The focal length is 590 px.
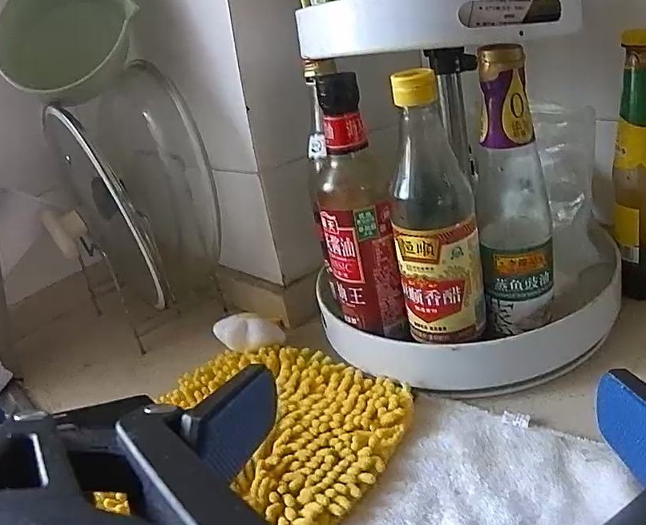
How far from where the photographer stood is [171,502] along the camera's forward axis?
71 millimetres

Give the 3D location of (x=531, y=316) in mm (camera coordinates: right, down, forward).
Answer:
(165, 44, 455)

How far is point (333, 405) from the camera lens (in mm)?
474

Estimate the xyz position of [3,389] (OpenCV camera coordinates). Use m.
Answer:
(-0.377, 0.146, 0.615)

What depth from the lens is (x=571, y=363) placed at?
0.46 m

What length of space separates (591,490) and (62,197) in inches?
26.25

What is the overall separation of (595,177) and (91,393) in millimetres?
578

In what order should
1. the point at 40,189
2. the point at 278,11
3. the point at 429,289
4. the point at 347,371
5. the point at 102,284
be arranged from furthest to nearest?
the point at 102,284, the point at 40,189, the point at 278,11, the point at 347,371, the point at 429,289

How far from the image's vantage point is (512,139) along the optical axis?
40.5cm

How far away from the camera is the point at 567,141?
463 mm

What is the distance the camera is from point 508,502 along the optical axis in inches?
13.99

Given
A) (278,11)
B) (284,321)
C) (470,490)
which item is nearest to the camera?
(470,490)

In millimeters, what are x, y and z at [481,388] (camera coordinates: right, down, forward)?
(123, 100, 454)

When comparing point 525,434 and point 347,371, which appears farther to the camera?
point 347,371

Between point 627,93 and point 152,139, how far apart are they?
47.1cm

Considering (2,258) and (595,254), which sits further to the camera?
(2,258)

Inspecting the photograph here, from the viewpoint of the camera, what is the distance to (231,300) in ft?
2.28

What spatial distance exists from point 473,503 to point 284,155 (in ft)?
1.27

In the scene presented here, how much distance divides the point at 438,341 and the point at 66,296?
0.56 metres

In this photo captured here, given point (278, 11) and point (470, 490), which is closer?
point (470, 490)

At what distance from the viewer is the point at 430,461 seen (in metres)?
0.41

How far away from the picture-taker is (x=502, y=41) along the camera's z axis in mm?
374

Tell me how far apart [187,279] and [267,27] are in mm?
294
